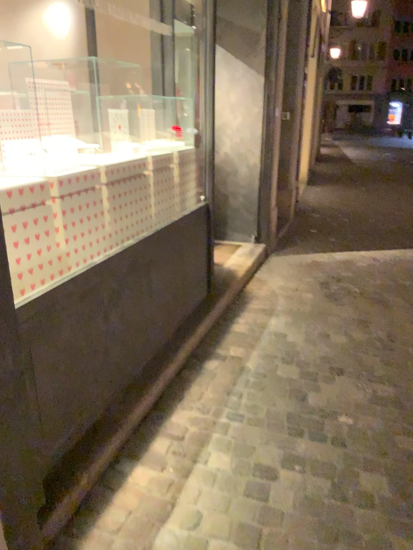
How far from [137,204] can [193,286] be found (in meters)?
0.76

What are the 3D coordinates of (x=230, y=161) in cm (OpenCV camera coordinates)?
(25, -109, 461)

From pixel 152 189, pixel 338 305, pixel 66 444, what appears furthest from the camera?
pixel 338 305

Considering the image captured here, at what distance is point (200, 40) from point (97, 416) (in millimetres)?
2320

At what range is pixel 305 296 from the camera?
148 inches

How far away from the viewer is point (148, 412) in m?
2.17

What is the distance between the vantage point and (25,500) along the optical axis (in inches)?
55.1

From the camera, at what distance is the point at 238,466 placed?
189 cm

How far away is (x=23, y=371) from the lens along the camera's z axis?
135 cm

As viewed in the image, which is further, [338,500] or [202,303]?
[202,303]

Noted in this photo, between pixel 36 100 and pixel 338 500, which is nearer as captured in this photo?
pixel 338 500

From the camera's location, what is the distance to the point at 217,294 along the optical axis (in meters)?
3.54

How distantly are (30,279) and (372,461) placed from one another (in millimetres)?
1603

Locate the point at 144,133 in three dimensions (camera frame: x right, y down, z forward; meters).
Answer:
(-0.43, -0.96, 3.23)

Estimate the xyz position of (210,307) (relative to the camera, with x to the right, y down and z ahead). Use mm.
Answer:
(38, 280, 3336)

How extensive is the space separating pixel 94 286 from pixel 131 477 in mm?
779

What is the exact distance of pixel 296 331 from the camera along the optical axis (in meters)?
3.13

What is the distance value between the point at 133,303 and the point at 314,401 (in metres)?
1.05

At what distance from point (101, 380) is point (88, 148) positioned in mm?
1278

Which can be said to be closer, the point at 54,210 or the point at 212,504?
the point at 212,504

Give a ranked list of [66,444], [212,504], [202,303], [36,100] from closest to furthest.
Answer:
[212,504] → [66,444] → [36,100] → [202,303]

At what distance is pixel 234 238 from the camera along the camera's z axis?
190 inches

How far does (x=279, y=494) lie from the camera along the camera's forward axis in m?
1.75
